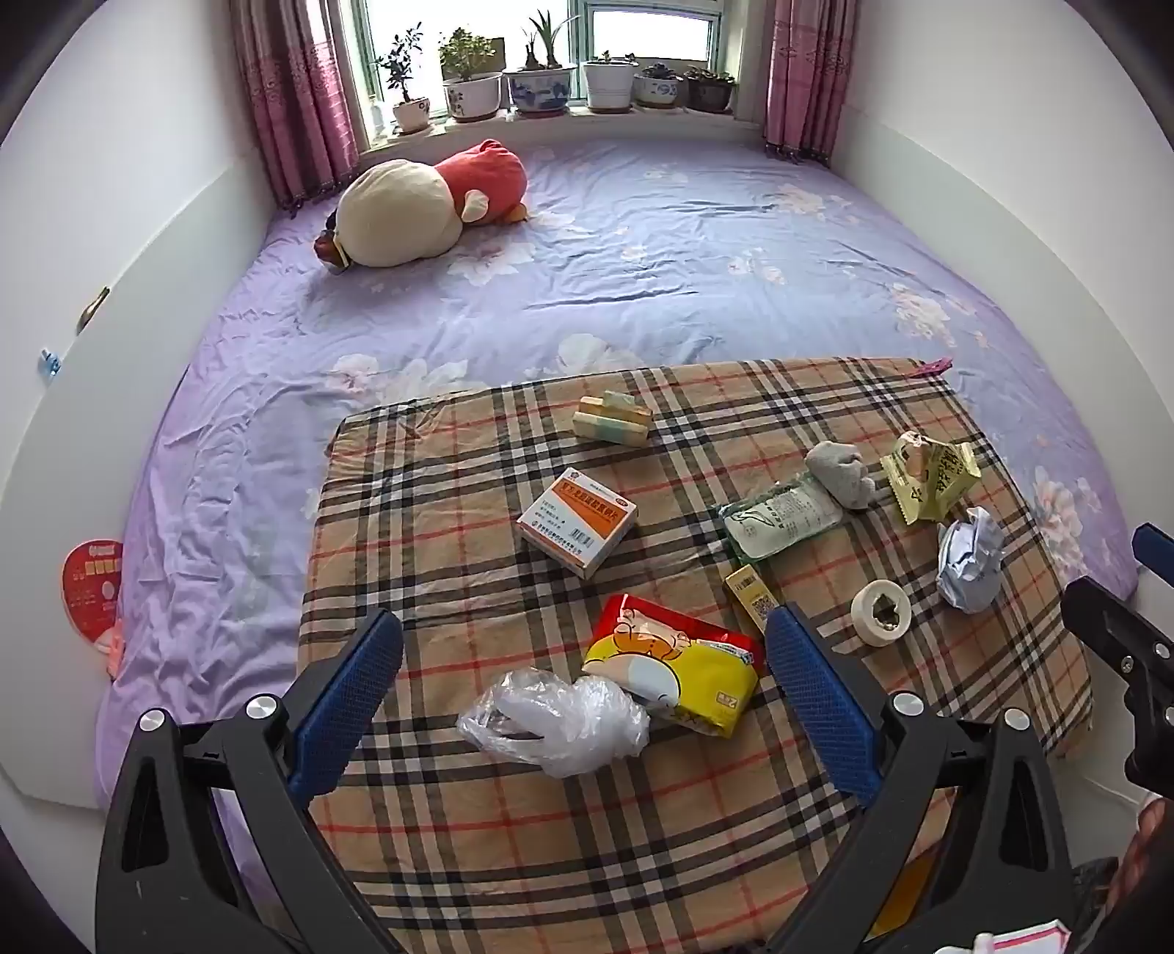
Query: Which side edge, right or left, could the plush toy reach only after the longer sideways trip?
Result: Right.
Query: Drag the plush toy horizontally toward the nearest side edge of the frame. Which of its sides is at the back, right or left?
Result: Right.
